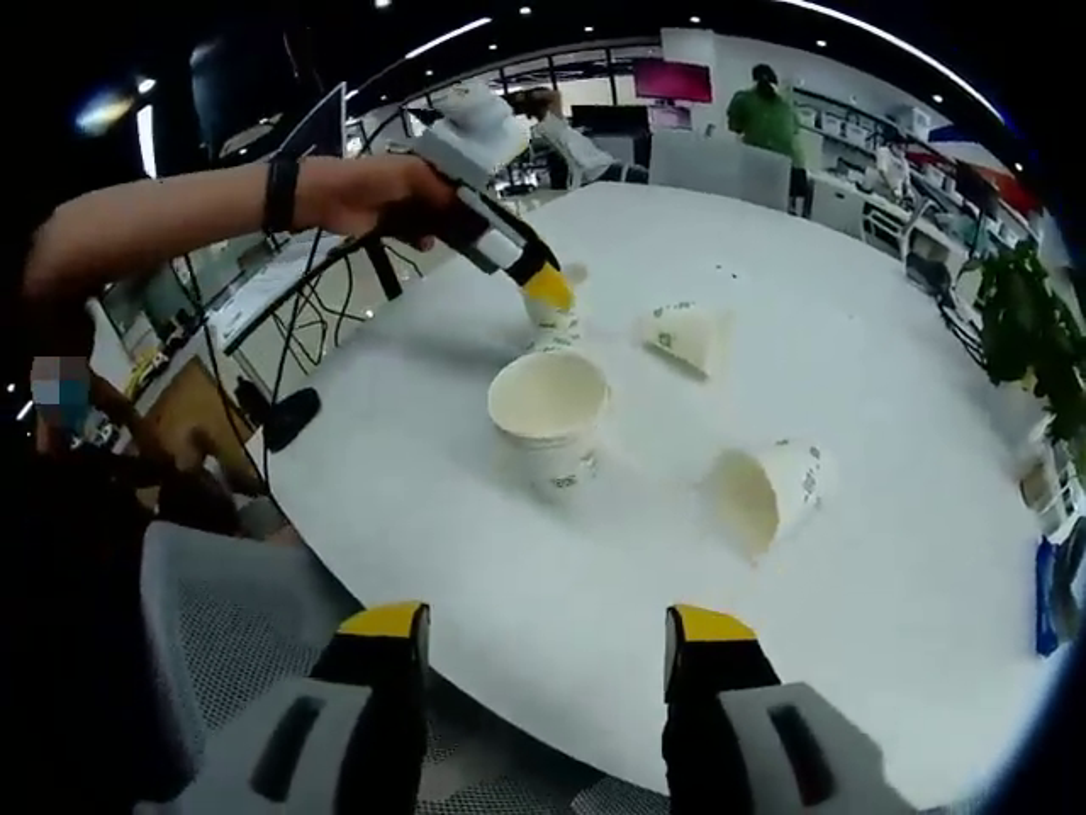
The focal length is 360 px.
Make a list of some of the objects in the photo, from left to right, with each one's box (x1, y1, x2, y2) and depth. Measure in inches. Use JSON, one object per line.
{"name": "gray mesh chair", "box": [650, 129, 743, 199], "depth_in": 30.0}
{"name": "gray mesh chair", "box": [733, 143, 792, 212], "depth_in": 26.1}

